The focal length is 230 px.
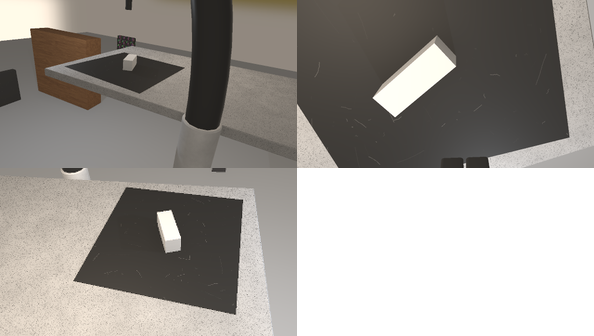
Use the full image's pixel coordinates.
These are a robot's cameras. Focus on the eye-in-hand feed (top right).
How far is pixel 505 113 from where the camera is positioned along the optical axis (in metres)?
0.34

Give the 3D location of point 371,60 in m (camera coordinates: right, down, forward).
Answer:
(-0.098, -0.032, 0.319)

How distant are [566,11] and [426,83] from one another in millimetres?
198

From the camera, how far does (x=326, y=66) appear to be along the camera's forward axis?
1.066 ft

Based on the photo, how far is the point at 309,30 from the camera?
0.31 m

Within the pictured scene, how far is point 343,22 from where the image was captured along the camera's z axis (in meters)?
0.30

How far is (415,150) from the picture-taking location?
0.38 m

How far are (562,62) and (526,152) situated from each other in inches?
6.25

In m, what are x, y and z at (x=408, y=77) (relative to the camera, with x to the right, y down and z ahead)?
(-0.043, -0.008, 0.281)

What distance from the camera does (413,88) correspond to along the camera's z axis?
28.6cm

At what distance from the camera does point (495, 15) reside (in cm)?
28.8

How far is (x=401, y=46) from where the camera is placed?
0.31 m

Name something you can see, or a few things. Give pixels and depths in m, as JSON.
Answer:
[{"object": "block", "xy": [416, 77], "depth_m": 0.281}]

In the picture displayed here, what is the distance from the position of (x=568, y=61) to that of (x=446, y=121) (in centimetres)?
19.6
